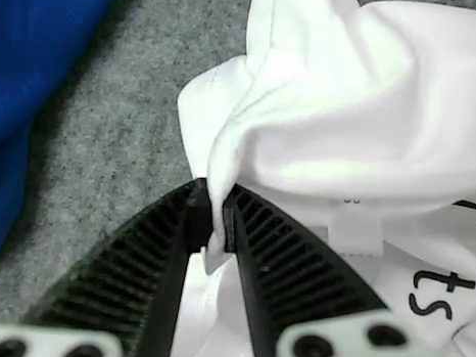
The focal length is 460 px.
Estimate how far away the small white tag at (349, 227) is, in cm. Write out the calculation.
Real span ≈ 1.6 cm
Edges: (329, 226), (381, 230)
Apparent span = √((381 − 329)² + (230 − 226)²) = 52 px
Depth = focal length × real span ÷ apparent span = 460 × 1.6 ÷ 52 = 14.2 cm
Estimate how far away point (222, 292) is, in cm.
14.8
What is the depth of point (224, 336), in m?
0.146
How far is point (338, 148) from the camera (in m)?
0.136
